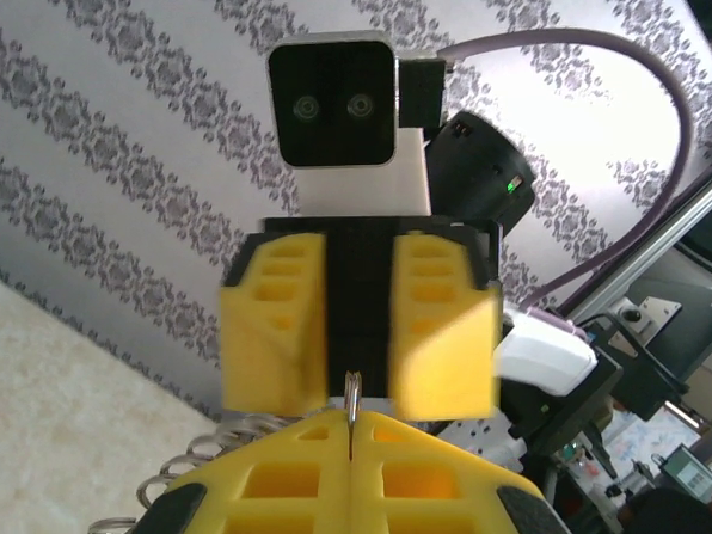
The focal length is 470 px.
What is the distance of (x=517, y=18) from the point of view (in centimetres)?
65.5

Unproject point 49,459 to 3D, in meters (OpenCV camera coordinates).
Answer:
(-0.304, 0.191, 0.456)

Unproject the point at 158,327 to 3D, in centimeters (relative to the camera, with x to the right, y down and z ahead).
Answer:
(-30.5, 9.4, 71.9)

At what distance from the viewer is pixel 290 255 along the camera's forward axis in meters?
0.15

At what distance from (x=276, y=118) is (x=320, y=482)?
12.7cm

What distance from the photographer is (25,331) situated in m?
0.56

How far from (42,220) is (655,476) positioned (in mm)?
4016

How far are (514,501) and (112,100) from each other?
0.69 meters

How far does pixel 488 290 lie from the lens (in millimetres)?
120

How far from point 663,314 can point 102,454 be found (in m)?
0.85

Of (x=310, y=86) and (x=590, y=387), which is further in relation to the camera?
(x=590, y=387)

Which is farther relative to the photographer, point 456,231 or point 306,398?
point 456,231

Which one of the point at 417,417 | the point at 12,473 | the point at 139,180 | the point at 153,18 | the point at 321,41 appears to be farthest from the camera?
the point at 139,180

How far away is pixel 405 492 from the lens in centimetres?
7.4

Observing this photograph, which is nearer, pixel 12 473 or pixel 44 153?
pixel 12 473

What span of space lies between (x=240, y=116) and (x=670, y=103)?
66.5cm

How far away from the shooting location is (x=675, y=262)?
13.125 feet

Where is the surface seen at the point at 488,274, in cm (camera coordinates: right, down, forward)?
(3.6, 0.2, 12.9)

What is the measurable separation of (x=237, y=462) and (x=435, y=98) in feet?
0.45

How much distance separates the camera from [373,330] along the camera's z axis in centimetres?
17.7

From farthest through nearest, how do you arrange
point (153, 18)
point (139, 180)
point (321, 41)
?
point (139, 180) > point (153, 18) > point (321, 41)

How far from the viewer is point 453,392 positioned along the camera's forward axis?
10.7 centimetres

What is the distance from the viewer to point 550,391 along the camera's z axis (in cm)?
44.0
